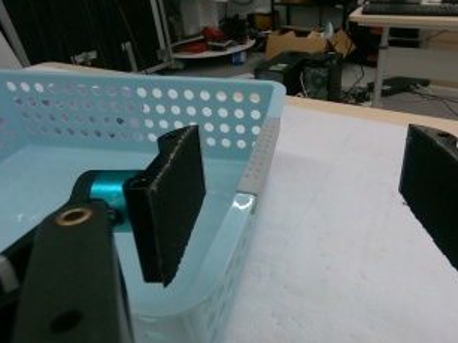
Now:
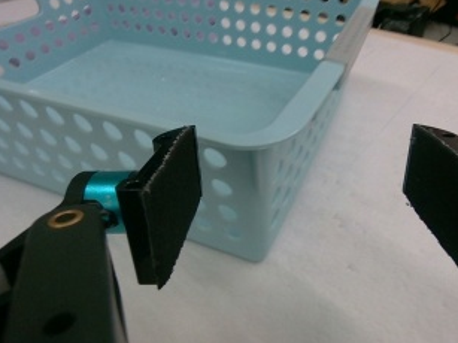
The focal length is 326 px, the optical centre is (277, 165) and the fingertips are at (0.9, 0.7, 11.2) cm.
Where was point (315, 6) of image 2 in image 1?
[230, 105]
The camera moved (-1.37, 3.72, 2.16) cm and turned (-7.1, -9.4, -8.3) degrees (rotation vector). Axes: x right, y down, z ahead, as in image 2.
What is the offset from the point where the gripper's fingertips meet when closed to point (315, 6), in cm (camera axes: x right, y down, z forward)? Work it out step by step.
Match in image 1: (230, 105)
Lens distortion: small
With the camera's turn undone = (230, 105) rotated by (7.1, 9.4, 8.3) degrees = (295, 60)
Shift in y = 60 - 6 = 54 px
Pixels from centre = 60 - 165 = -105 px
Depth = (focal length * move down - pixels from centre * move ahead) / shift = (326 * 3.72 - (-105) * 2.16) / 54 = (1212.72 - (-226.8)) / 54 = 1439.52 / 54 = 26.7 cm
Right of the camera = (x - centre x) * depth / focal length = (315 - 277) * 26.7 / 326 = 3.1 cm
Down from the camera = (y - centre y) * depth / focal length = (6 - 165) * 26.7 / 326 = -13.0 cm
Offset = (right, down, depth) - fingertips = (3.1, -13.0, 26.7) - (0.9, 0.7, 11.2) = (2.2, -13.7, 15.5) cm
Between the fingers? no
